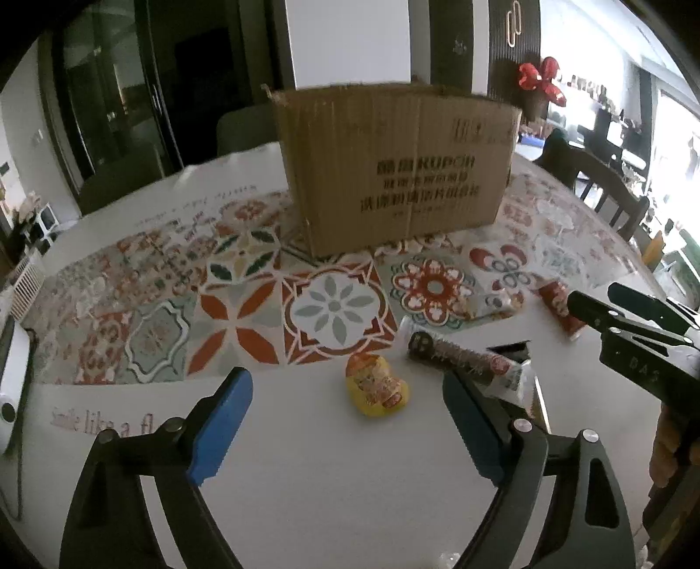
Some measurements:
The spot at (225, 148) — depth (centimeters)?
56 centimeters
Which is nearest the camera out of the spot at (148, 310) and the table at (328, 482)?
the table at (328, 482)
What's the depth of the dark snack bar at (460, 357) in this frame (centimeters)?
16 centimeters
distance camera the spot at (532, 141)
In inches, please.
65 inches
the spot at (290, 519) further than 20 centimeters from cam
no
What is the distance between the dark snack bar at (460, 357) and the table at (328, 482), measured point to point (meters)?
0.12 meters
